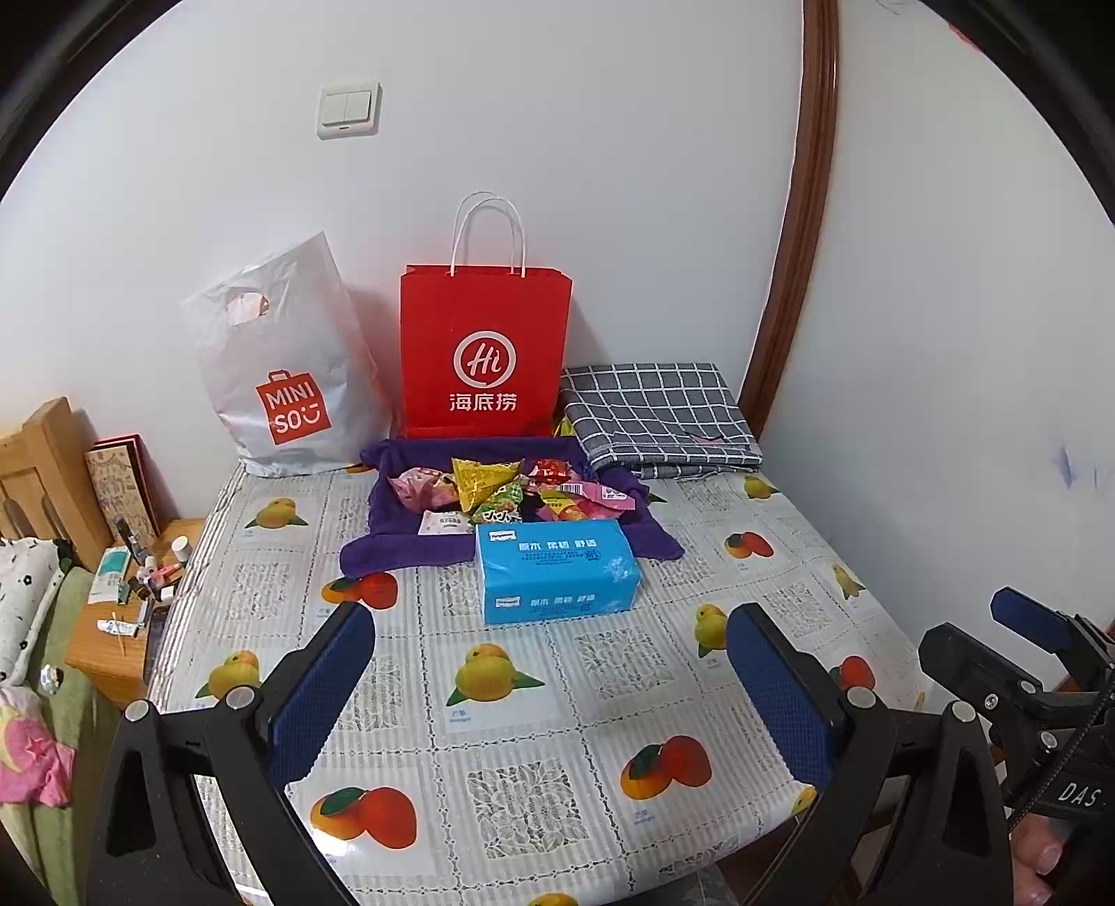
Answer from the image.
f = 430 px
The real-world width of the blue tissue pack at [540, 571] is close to 10cm.
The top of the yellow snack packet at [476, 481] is 6cm above the tabletop.
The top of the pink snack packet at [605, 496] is 7cm above the tabletop.
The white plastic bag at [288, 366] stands 30cm high.
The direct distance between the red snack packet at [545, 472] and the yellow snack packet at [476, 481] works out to 9cm.
